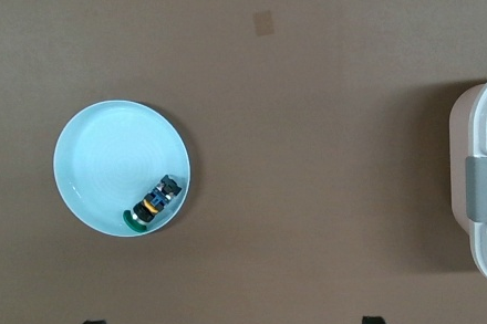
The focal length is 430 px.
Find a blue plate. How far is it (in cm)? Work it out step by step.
Pixel: (117, 147)
Edge pixels: (53, 168), (189, 168)
Apparent size = 189 - 53 = 136 px
Real size ≈ 18.4 cm
Distance = focal length · real size / apparent size = 430 · 18.4 / 136 = 58.2 cm
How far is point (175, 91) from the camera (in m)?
0.565
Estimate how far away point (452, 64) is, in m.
0.541
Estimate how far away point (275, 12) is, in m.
0.542
